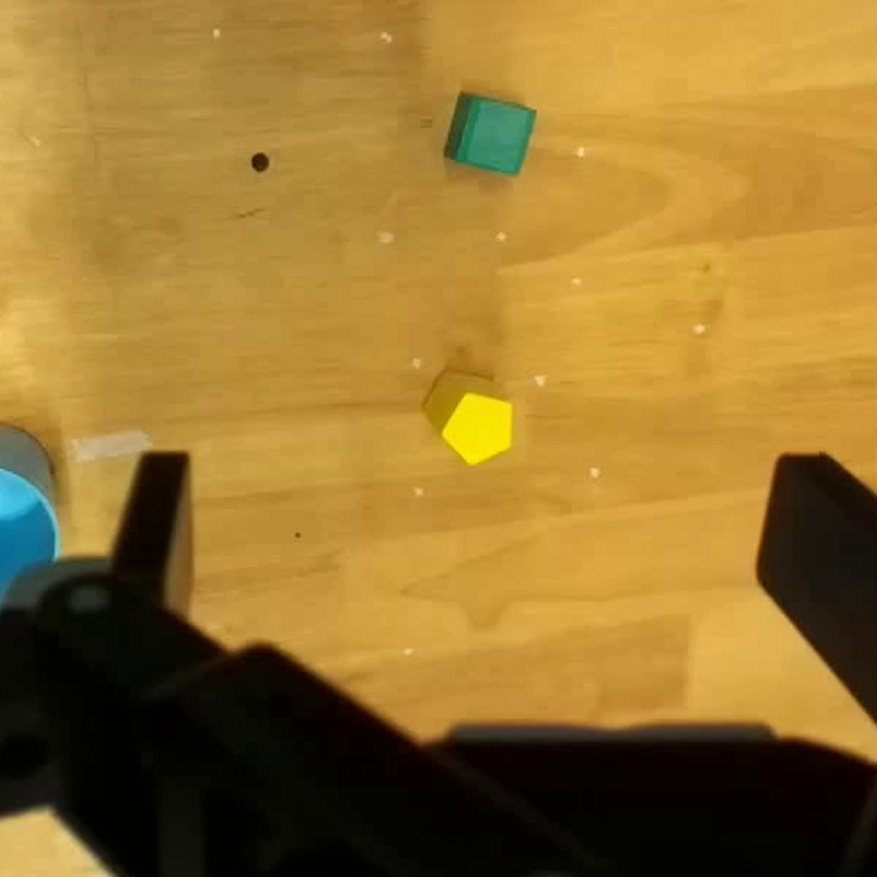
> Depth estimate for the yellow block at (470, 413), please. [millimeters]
approx. 559 millimeters
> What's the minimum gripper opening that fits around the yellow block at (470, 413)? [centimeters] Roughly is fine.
approx. 5 centimeters
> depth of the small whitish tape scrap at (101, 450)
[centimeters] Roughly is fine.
approx. 57 centimeters
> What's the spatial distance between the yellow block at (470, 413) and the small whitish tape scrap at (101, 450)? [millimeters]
approx. 197 millimeters
